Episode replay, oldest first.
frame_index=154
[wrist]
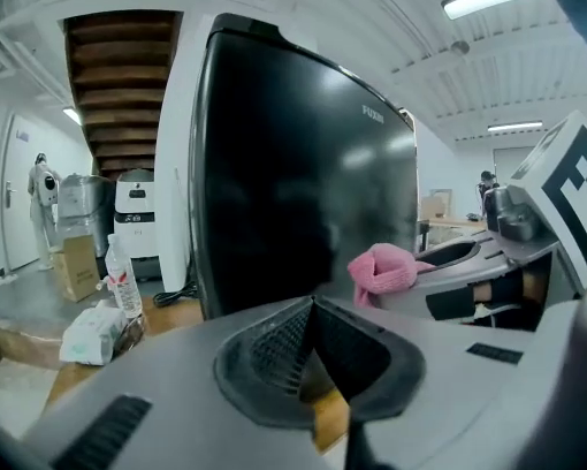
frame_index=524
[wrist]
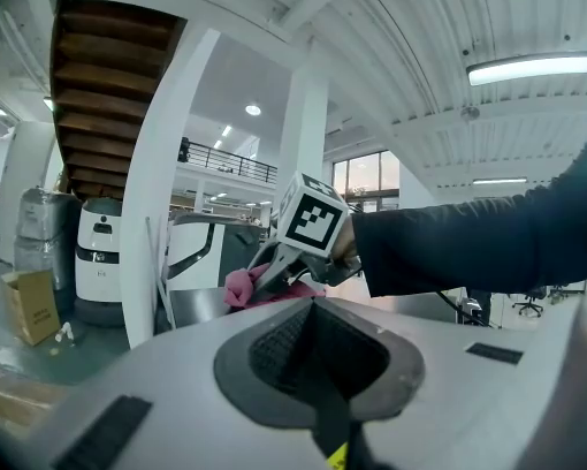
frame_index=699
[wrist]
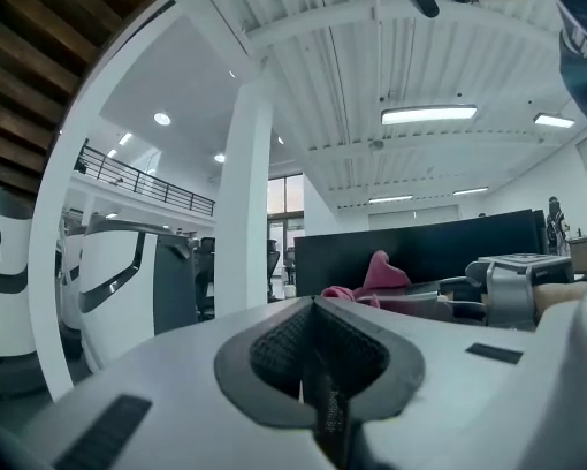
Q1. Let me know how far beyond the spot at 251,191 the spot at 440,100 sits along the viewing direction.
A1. 0.311 meters

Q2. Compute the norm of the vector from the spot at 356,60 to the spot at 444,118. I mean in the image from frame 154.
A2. 2.792 meters

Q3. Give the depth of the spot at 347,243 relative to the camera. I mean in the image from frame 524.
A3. 0.225 meters

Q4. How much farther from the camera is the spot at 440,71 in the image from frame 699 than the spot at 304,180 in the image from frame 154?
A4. 0.794 meters

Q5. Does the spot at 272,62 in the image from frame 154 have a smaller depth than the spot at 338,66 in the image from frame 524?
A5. yes

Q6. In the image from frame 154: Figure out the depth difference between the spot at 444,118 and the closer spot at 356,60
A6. 1.076 meters

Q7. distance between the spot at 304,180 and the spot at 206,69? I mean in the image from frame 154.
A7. 0.132 meters

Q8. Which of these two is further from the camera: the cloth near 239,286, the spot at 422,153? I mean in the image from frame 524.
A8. the spot at 422,153

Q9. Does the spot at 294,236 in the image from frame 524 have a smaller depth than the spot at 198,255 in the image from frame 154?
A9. no

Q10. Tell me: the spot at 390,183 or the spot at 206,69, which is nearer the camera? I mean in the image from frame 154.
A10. the spot at 206,69

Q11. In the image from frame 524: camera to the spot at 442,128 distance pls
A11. 1.489 meters

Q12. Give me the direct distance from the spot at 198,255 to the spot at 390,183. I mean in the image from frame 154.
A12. 0.277 meters

